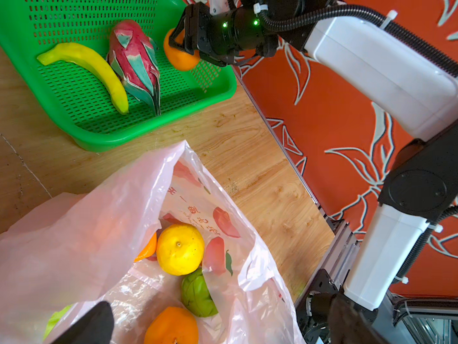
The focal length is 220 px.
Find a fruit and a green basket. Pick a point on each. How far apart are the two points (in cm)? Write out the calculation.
Fruit: at (172, 334), depth ≈ 29.6 cm
Green basket: at (27, 25), depth ≈ 34.2 cm
Difference in the image plane ≈ 48.8 cm
Depth difference = 34.2 - 29.6 = 4.6 cm
Total distance = √(difference in the image plane² + depth difference²) = √(48.8² + 4.6²) = 49.0 cm
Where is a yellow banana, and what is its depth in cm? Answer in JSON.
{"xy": [75, 53], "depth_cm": 39.0}
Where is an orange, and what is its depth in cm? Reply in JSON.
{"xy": [183, 61], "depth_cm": 44.3}
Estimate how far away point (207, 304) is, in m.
0.329
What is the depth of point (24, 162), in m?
0.320
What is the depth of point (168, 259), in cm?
31.9
